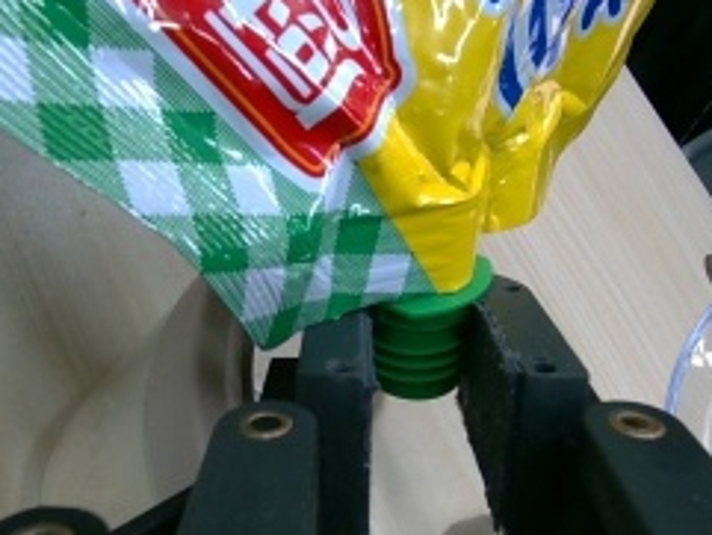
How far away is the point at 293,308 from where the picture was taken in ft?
0.28

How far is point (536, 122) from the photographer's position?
0.293 feet

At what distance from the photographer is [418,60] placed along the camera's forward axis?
7.6 centimetres

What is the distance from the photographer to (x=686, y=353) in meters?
0.12

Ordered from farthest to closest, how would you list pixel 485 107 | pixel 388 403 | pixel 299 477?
pixel 388 403 > pixel 485 107 > pixel 299 477

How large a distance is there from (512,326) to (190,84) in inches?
2.06

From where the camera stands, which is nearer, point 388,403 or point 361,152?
point 361,152

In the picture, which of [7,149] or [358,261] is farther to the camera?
[7,149]

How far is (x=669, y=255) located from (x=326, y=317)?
39.8 centimetres

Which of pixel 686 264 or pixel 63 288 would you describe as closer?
pixel 63 288

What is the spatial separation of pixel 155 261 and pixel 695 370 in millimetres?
150

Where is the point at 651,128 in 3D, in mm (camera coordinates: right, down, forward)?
(238, -112, 518)

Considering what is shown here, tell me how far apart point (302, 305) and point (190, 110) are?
0.03 meters

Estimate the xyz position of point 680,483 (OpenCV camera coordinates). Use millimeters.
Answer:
(31, 21, 61)

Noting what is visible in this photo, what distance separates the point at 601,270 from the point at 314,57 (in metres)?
0.32

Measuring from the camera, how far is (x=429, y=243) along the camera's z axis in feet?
0.29

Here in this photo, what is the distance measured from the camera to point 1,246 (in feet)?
0.57

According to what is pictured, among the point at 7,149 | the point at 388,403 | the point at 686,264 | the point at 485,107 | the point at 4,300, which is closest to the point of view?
the point at 485,107

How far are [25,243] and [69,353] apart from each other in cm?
3.4

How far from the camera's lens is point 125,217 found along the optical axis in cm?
20.0

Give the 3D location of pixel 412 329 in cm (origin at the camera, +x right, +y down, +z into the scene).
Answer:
(0.8, 0.9, 9.6)

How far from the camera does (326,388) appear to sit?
0.08m

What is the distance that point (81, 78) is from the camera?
64 mm
